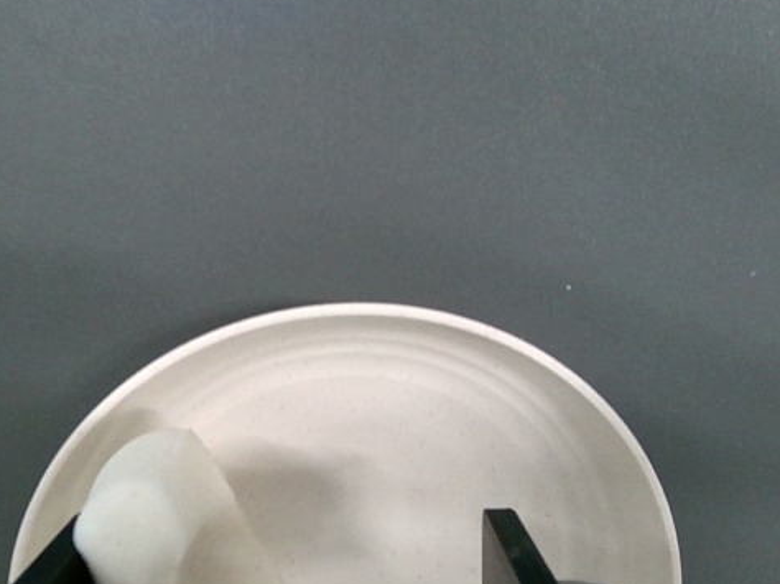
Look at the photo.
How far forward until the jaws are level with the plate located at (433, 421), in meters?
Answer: 0.034
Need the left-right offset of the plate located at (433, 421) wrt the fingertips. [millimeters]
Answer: right by 39
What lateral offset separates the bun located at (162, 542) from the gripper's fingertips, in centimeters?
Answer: left by 2.7
